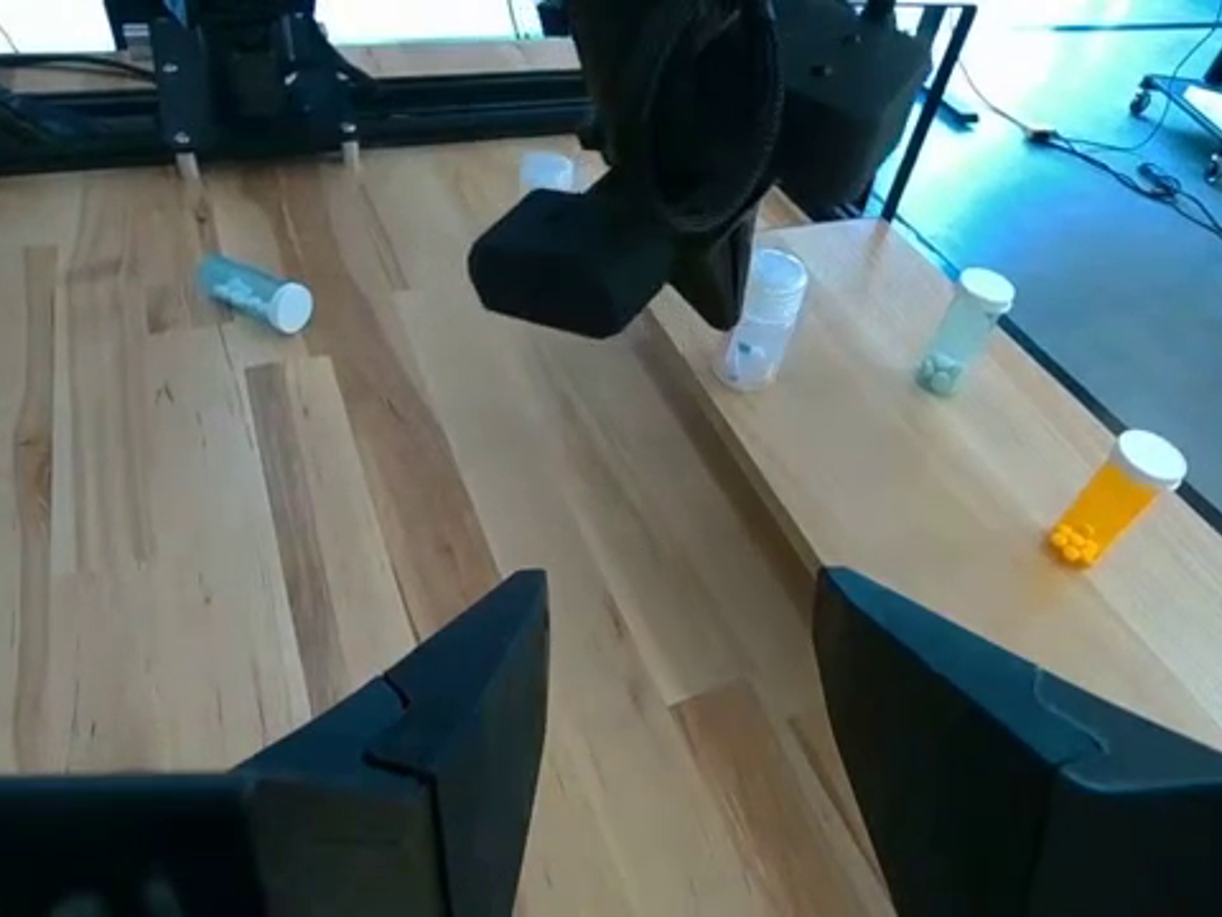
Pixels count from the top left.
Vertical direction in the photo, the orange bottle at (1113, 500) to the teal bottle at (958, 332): up.
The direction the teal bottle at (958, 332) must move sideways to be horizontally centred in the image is left.
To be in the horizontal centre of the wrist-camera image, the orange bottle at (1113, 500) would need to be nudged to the left.
